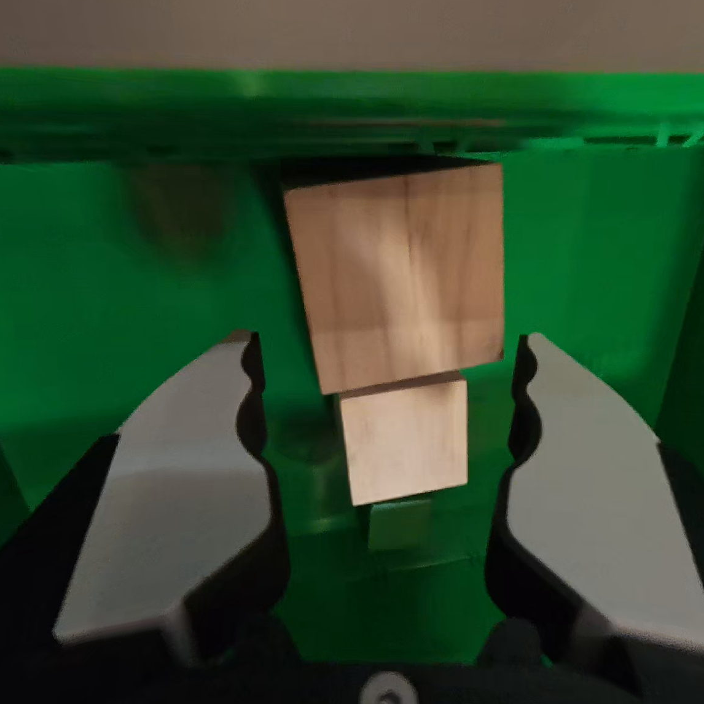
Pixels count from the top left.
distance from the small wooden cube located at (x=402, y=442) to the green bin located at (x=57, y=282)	11.6 cm
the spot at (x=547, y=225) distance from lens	17.1 cm
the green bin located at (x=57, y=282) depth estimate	15.9 cm
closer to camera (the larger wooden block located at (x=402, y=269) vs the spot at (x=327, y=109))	The spot at (x=327, y=109)
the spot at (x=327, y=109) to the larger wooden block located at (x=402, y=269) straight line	6.1 cm
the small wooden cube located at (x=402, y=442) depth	15.2 cm
